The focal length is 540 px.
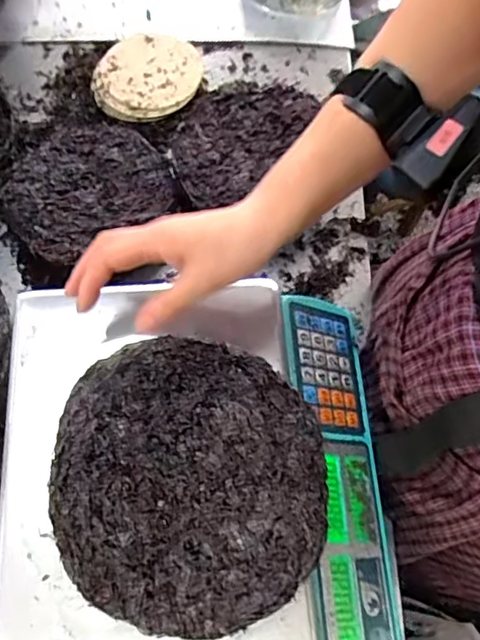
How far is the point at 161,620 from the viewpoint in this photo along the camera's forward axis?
0.351m

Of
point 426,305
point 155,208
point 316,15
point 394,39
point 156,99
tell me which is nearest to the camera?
point 394,39

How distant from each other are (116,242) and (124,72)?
0.499m

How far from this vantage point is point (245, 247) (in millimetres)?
366

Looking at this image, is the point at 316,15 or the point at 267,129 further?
the point at 316,15

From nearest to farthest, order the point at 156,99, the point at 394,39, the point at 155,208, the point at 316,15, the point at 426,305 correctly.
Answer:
the point at 394,39
the point at 426,305
the point at 155,208
the point at 156,99
the point at 316,15

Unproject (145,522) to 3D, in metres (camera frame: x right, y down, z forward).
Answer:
(-0.067, 0.144, 0.373)

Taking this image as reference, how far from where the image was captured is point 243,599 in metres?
0.359

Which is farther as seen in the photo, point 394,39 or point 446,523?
point 446,523

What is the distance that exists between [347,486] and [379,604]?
0.097 m

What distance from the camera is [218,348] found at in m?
0.420

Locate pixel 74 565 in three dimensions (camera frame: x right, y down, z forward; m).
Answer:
(-0.113, 0.167, 0.353)

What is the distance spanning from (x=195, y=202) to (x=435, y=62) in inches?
13.24

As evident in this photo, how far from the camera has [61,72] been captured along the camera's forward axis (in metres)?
0.794

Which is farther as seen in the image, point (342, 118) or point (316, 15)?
point (316, 15)

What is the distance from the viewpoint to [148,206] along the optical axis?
65.4 centimetres

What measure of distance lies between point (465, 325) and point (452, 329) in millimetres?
11

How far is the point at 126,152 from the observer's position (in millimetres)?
671

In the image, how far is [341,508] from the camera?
46.2cm

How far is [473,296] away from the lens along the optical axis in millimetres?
367

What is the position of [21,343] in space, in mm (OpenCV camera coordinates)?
(-187, 20, 452)

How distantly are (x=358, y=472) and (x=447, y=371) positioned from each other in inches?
6.11

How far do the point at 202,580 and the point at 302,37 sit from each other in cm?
80.7
